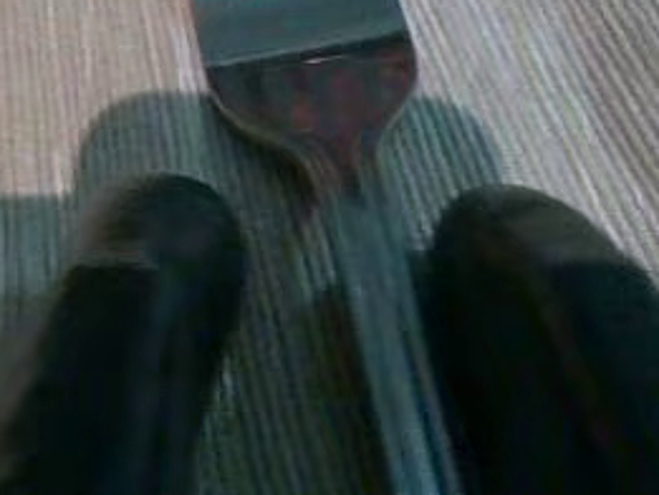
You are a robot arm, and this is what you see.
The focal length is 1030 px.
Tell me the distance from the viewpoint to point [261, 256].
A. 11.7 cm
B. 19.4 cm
A. 11.7 cm
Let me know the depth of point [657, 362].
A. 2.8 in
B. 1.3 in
A. 2.8 in
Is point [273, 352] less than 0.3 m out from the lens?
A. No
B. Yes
B. Yes
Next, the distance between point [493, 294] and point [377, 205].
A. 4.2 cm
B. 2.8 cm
B. 2.8 cm
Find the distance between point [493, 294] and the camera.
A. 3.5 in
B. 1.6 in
A. 3.5 in
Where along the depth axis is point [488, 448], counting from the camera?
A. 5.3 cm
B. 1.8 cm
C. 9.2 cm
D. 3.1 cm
C. 9.2 cm
